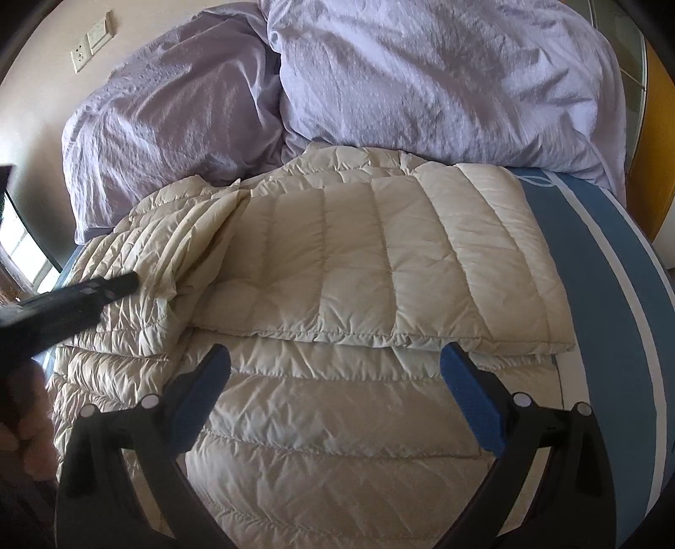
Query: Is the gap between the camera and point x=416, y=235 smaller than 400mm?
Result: yes
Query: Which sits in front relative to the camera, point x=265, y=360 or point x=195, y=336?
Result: Point x=265, y=360 is closer to the camera.
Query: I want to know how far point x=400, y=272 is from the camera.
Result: 154mm from the camera.
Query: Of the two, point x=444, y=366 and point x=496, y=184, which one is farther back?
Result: Point x=496, y=184, by depth.
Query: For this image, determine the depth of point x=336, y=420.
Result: I'd estimate 110mm.
